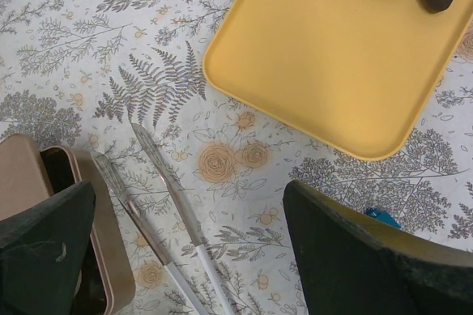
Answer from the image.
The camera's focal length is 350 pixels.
If the gripper were to line up with the yellow tray at (329,53), would it shift left or right?
Answer:
Right
how far do I still have to push forward to be even with the yellow tray at (329,53)
A rough figure will do.
Answer:
230 mm
